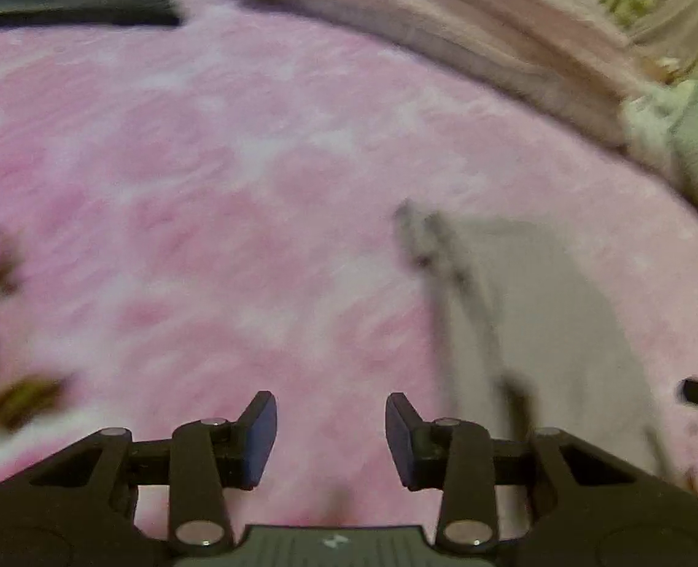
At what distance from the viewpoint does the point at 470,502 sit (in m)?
0.067

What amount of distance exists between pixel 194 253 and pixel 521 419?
21.0 cm

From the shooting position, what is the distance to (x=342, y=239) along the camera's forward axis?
30.1 cm

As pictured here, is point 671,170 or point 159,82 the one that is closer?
point 159,82

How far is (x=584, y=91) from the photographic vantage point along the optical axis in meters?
0.726

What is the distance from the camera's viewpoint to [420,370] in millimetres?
248

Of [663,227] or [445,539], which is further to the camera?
[663,227]

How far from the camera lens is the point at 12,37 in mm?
317

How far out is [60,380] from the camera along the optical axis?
164 mm

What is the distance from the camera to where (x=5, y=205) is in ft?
0.673

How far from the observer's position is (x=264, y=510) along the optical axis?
16.6 centimetres

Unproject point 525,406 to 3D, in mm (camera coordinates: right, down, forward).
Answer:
(107, 74, 255)

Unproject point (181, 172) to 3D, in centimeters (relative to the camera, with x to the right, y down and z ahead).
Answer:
(-11.1, -7.5, 28.4)

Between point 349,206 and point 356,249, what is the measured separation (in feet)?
0.156

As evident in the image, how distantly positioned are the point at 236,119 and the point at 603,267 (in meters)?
0.414

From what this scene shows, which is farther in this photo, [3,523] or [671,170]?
[671,170]

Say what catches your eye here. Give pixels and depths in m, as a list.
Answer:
- fuzzy pink flowery blanket (177,159): 0.292 m

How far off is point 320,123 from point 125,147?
0.188 m
